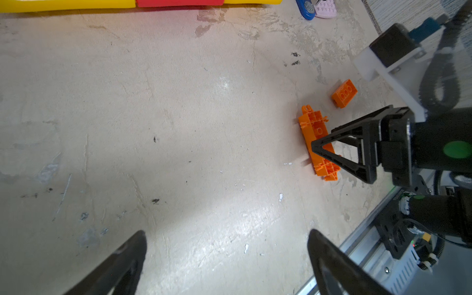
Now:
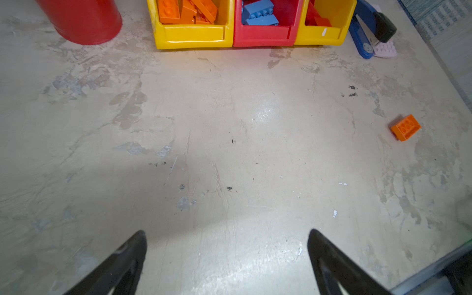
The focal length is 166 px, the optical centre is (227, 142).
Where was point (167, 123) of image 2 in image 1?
[46, 130]
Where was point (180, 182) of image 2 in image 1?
[80, 211]
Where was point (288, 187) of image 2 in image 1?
[230, 182]
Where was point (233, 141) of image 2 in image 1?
[155, 139]
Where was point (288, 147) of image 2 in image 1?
[227, 134]
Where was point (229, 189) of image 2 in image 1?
[155, 201]
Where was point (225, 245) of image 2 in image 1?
[156, 271]
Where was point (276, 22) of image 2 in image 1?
out of view
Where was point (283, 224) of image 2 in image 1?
[226, 224]
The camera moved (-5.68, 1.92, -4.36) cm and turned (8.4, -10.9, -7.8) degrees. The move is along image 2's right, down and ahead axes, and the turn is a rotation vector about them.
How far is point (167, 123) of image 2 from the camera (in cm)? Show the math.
In image 1: (46, 130)
Lens distortion: small
Corrected for the turn = (46, 130) rotated by (-8.4, 10.9, 7.8) degrees = (106, 136)
Parallax in x = 106 - 167 = -61 px
Pixels from centre = 106 - 227 = -121 px
Depth = (focal length * move right - pixels from centre * move ahead) / parallax = (166 * (-5.68) - (-121) * (-4.36)) / (-61) = (-942.88 - 527.56) / (-61) = -1470.44 / (-61) = 24.1 cm
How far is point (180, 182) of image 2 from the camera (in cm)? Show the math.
In image 1: (80, 211)
Lens distortion: small
Corrected for the turn = (80, 211) rotated by (-8.4, 10.9, 7.8) degrees = (114, 212)
Parallax in x = 114 - 180 = -66 px
Pixels from centre = 114 - 227 = -113 px
Depth = (focal length * move right - pixels from centre * move ahead) / parallax = (166 * (-5.68) - (-113) * (-4.36)) / (-66) = (-942.88 - 492.68) / (-66) = -1435.56 / (-66) = 21.8 cm
